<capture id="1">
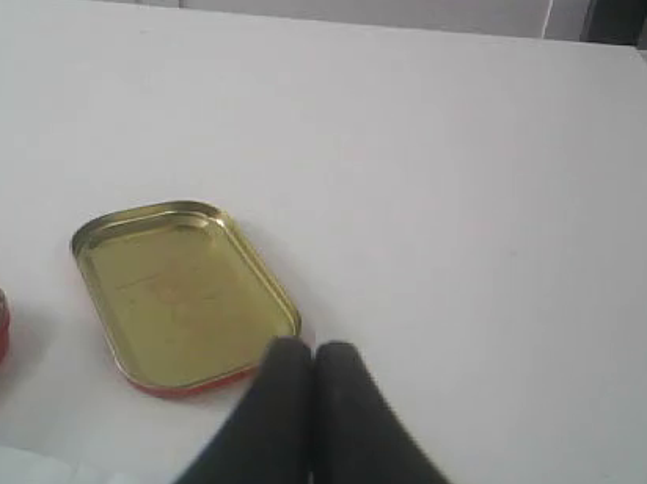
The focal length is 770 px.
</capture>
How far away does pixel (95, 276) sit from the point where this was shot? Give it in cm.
40.9 centimeters

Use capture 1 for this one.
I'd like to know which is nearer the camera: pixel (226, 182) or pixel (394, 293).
Pixel (394, 293)

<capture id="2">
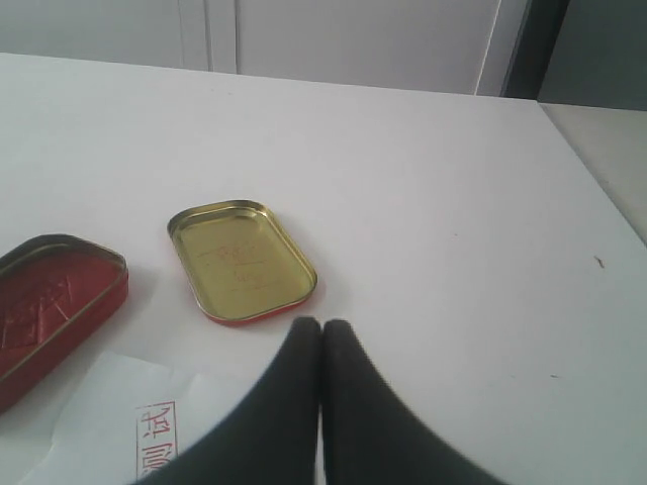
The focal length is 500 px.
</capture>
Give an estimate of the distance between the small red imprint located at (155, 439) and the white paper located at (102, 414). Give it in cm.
3.7 centimeters

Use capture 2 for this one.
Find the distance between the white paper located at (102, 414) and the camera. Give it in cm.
28.8 centimeters

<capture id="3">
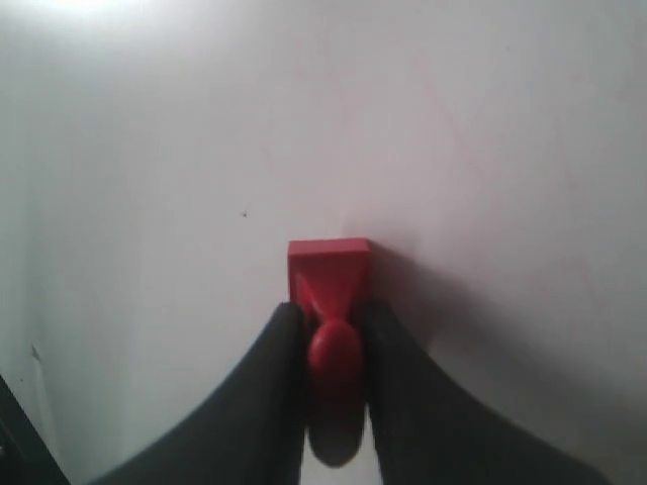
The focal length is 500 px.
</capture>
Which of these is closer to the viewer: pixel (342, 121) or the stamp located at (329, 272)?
The stamp located at (329, 272)

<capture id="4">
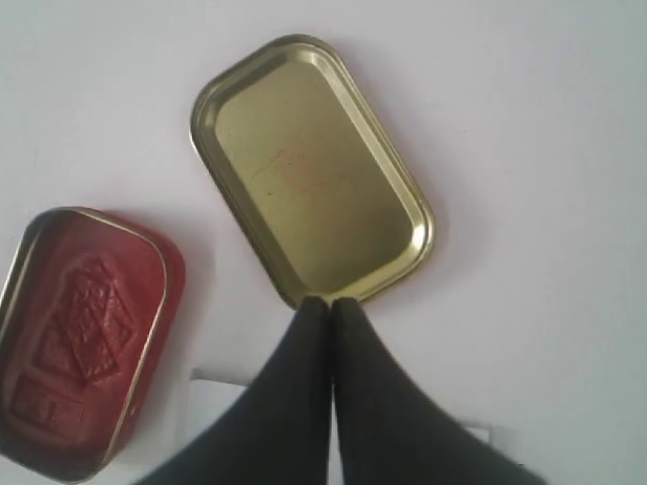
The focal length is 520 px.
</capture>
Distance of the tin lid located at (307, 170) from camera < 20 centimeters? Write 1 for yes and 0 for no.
0

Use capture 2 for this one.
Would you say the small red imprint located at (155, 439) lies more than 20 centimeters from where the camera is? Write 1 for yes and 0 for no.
1

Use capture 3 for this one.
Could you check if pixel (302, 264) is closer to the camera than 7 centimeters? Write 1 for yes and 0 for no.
0

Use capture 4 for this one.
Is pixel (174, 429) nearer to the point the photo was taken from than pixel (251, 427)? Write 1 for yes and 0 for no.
0

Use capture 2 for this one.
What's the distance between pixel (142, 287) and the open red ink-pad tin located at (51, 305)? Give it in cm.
6.0 centimeters

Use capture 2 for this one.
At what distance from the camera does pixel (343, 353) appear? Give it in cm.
9.3 centimeters

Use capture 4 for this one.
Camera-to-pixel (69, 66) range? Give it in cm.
29.2 centimeters

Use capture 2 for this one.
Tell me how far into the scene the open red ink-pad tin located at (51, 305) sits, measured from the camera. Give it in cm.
33.6 centimeters

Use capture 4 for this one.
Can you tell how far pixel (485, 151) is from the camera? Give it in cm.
26.2 centimeters

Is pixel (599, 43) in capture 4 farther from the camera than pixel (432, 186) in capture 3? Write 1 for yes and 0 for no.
1

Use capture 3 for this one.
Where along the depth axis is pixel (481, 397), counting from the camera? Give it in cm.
11.6 centimeters

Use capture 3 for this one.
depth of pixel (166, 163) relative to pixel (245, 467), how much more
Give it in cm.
12.7 centimeters

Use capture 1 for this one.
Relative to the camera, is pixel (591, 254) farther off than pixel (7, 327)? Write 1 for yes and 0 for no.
1

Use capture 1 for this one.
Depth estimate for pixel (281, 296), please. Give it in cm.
39.5 centimeters

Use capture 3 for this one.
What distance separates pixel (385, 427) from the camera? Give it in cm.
8.6 centimeters

